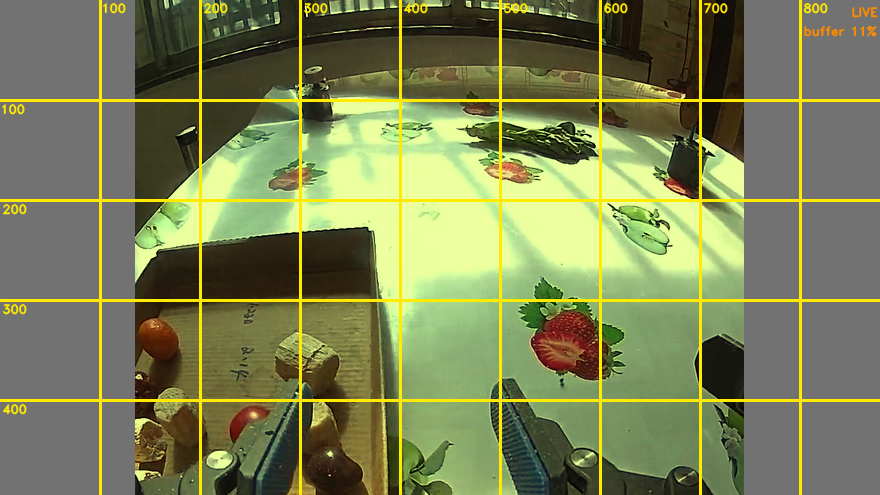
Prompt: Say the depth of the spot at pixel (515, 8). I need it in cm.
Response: 119.4 centimeters

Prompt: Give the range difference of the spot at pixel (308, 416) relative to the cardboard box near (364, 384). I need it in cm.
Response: -10.6 centimeters

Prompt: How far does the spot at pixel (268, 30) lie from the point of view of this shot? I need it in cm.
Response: 115.9 centimeters

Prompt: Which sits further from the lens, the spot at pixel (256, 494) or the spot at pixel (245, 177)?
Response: The spot at pixel (245, 177)

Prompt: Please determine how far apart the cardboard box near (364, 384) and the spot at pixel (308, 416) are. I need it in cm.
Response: 11.1 centimeters

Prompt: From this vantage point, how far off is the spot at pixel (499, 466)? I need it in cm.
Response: 17.1 centimeters

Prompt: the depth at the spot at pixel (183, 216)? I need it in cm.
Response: 35.2 centimeters

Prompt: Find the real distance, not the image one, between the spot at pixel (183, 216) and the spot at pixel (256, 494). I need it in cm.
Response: 40.2 centimeters

